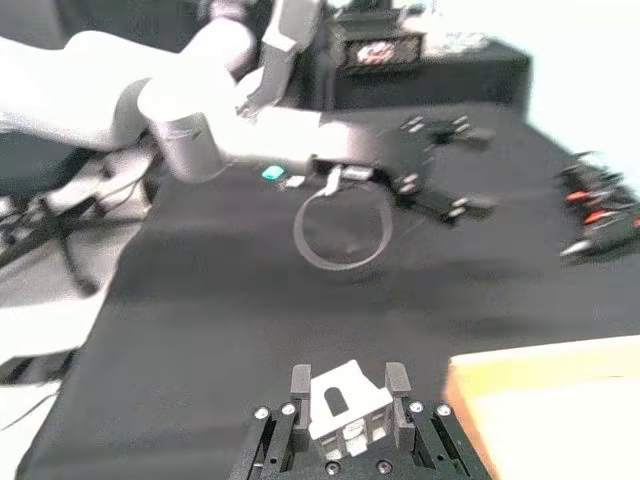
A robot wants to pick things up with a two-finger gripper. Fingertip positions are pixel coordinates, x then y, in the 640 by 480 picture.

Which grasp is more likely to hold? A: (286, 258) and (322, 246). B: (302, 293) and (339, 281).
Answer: A

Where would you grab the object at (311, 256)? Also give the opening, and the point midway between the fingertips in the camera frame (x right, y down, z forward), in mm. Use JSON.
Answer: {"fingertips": [[287, 261], [323, 245]], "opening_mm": 43, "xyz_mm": [-13, 12, 398]}

